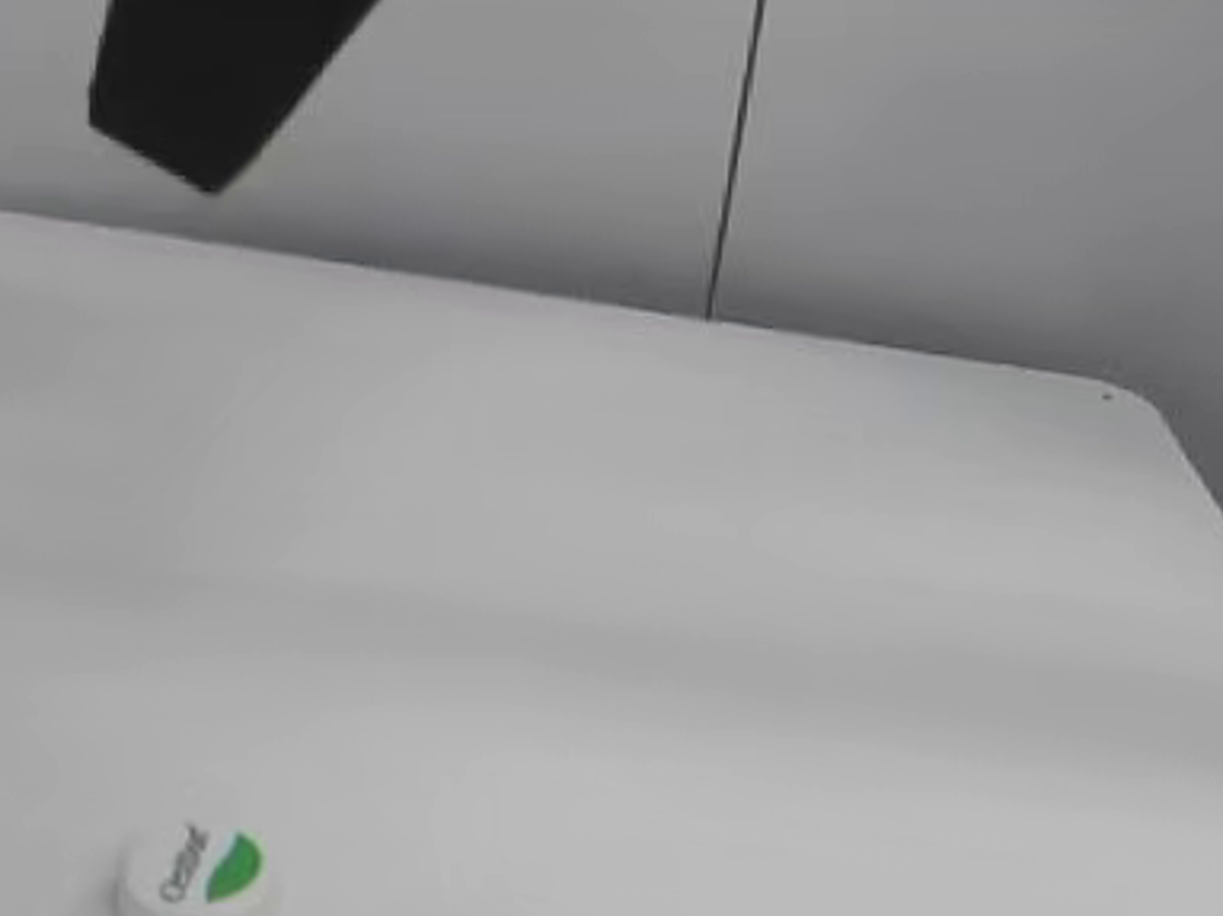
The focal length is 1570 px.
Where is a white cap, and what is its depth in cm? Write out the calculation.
Position in the image: (199, 888)
Edges: (119, 888), (276, 888)
Apparent span = 276 - 119 = 157 px
Physical span ~ 3.0 cm
Depth = focal length * physical span / apparent span = 1570 * 3.0 / 157 = 30.0 cm
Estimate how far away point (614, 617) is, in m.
0.453
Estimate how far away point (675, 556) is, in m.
0.486
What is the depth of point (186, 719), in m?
0.382
